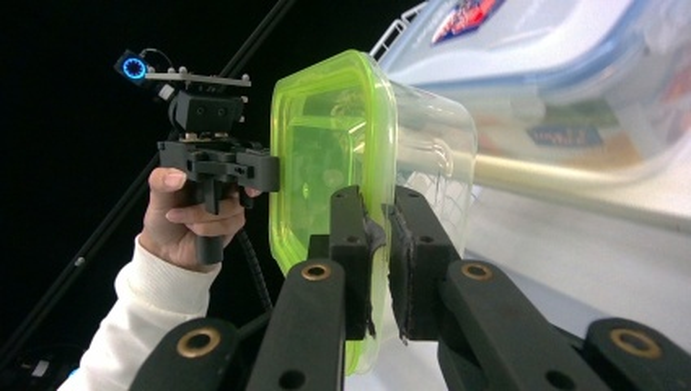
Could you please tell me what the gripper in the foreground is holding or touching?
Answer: The gripper's jaws are at the rim of a clear plastic container with a green lid.
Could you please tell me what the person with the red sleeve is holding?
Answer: The sleeve is actually white, and the person is holding a black hand-held gripper device.
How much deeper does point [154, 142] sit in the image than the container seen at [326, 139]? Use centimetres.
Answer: ~86.8cm
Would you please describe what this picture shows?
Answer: Black gripper jaws reach to the edge of a clear, green-lidded plastic container, while a person in a white sleeve holds another black gripper device on the left and a larger clear container with a blue-edged lid sits at the upper right.
